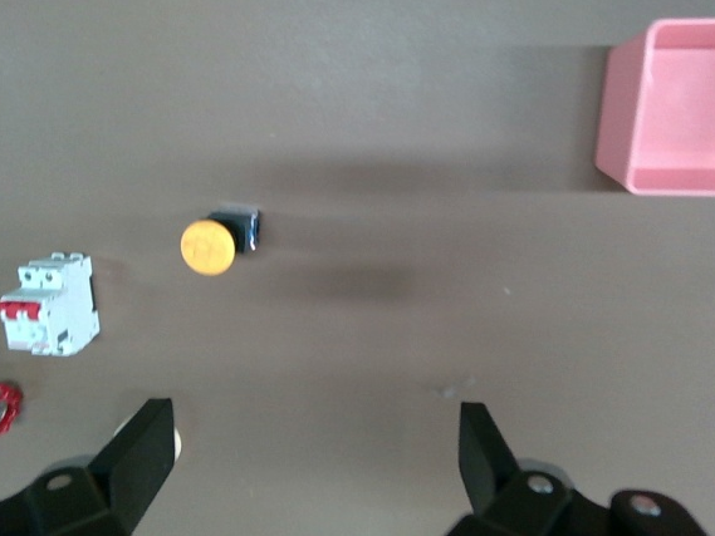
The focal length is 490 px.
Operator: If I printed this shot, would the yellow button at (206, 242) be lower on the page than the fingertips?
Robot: no
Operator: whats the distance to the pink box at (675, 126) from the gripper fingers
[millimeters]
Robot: 369 mm
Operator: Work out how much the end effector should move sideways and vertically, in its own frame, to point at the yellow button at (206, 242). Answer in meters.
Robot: left 0.090 m; up 0.036 m
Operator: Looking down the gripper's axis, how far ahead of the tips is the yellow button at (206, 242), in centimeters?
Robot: 18.1 cm
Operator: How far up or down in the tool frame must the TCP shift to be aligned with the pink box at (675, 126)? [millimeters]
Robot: up 122 mm
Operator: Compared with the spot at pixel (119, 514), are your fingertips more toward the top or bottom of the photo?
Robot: top
